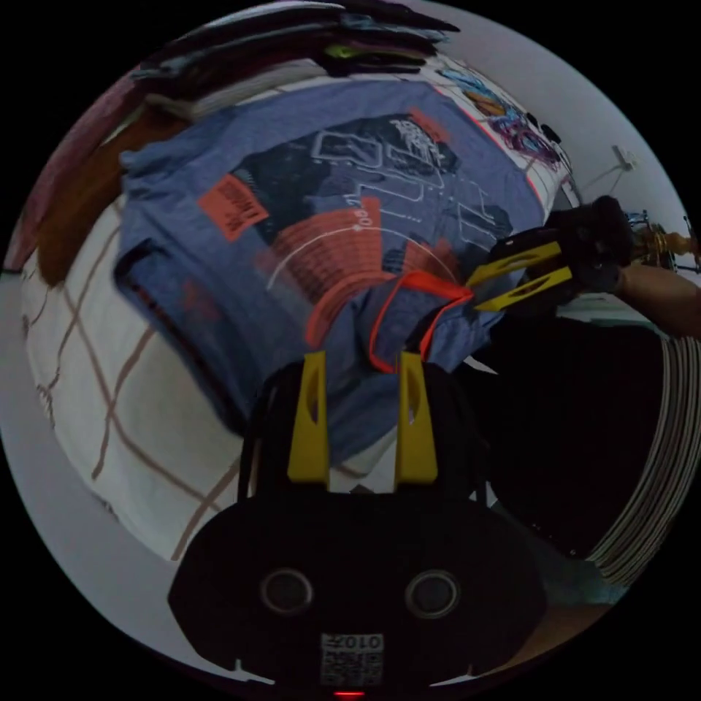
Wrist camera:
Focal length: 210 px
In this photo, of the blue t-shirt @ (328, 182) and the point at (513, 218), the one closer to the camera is the blue t-shirt @ (328, 182).
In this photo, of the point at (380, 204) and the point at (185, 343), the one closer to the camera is the point at (185, 343).
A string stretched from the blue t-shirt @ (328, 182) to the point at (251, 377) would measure 25.0 centimeters.
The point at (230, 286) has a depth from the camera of 18.8 centimeters.
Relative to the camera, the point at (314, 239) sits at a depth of 20.6 centimeters.
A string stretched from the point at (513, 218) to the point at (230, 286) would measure 50.2 centimeters.
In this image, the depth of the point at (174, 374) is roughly 18.7 centimeters.
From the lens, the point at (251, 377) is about 20.7 centimeters away.
